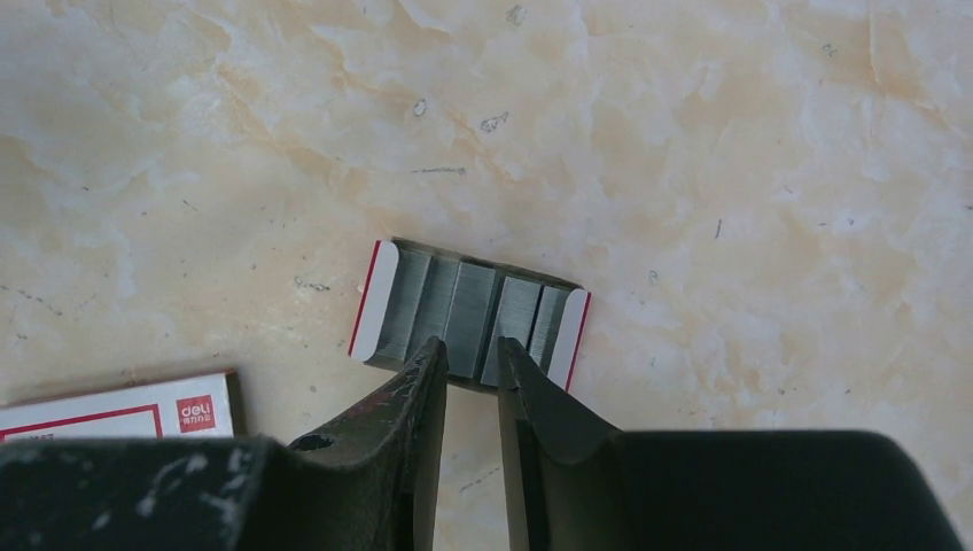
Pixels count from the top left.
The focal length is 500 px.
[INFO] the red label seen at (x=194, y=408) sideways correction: 3.3in to the left
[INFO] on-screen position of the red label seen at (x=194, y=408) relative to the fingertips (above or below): below
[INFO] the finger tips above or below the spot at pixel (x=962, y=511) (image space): above
